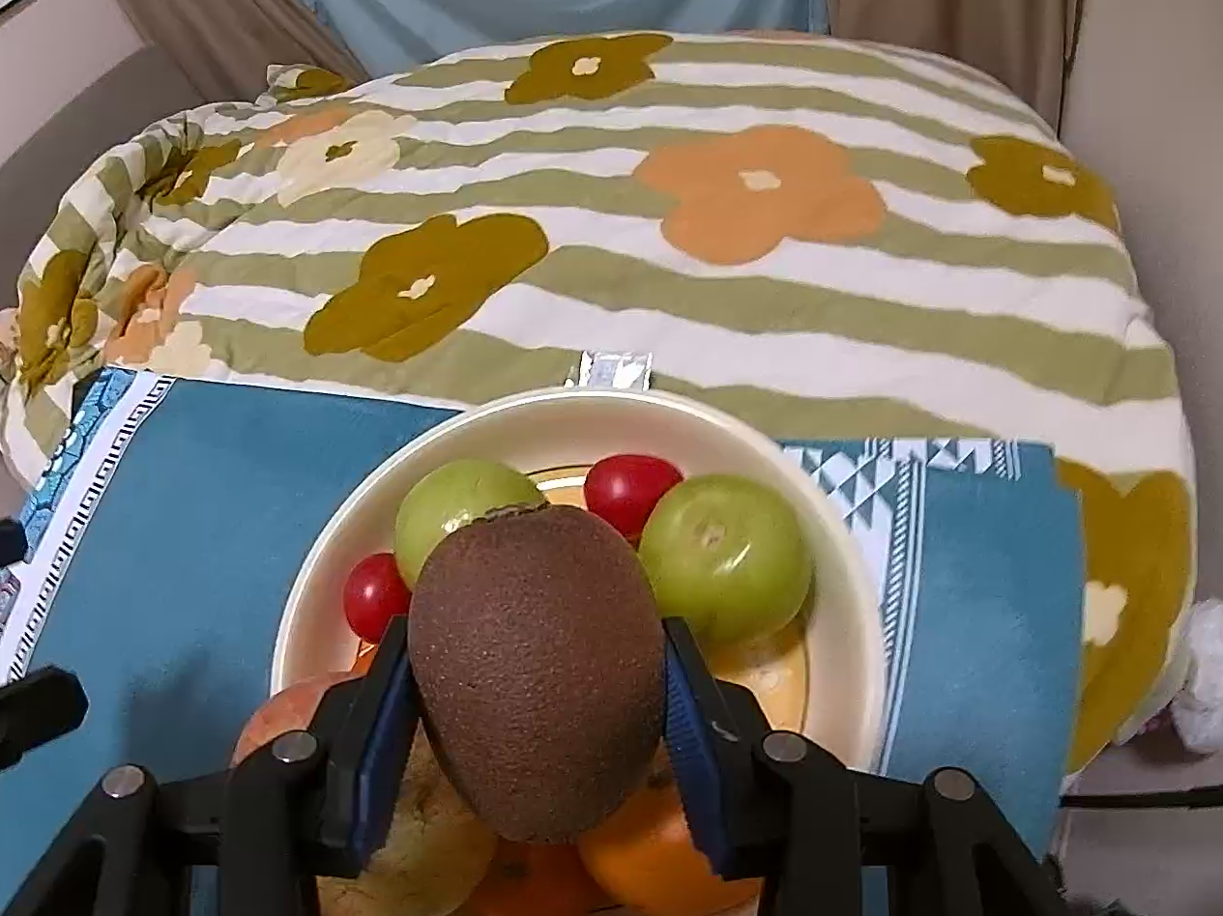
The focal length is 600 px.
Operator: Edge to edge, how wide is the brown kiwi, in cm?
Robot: About 4.5 centimetres
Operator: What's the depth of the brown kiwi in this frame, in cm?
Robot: About 9.6 centimetres
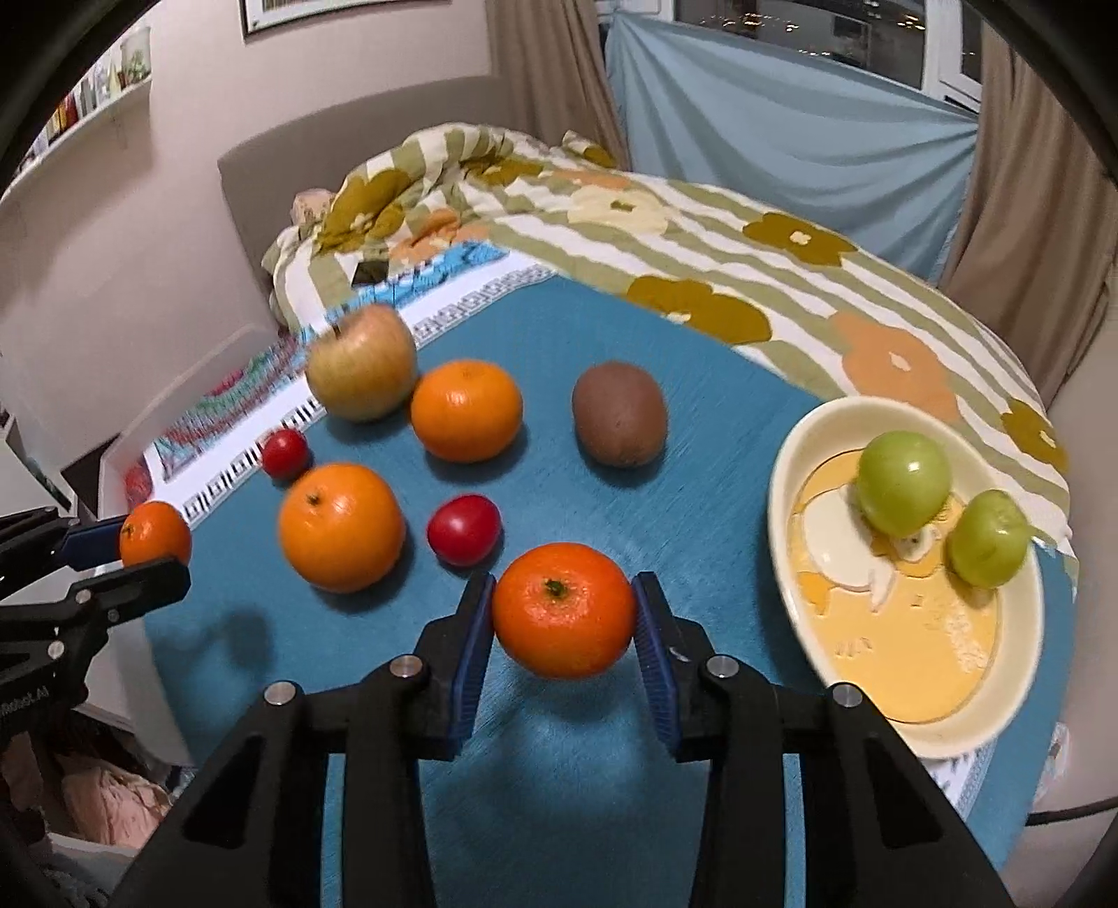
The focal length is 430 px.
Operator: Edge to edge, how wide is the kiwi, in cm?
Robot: About 4.7 centimetres
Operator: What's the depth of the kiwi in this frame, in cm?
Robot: About 20.5 centimetres
